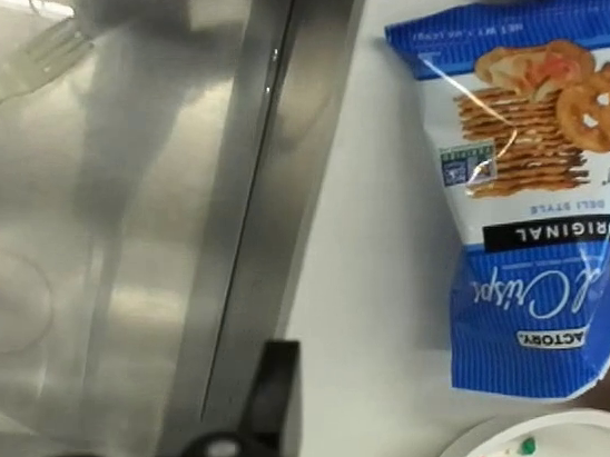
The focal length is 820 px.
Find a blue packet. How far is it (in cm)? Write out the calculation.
Position in the image: (534, 71)
Endpoints: (527, 3), (593, 383)
Span in the image = √((593 - 527)² + (383 - 3)²) = 386 px
Actual span ≈ 16.2 cm
Depth = focal length × actual span / span in the image = 820 × 16.2 / 386 = 34.4 cm
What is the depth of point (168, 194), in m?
0.535
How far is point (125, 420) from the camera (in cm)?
57.2
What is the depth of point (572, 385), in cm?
34.2
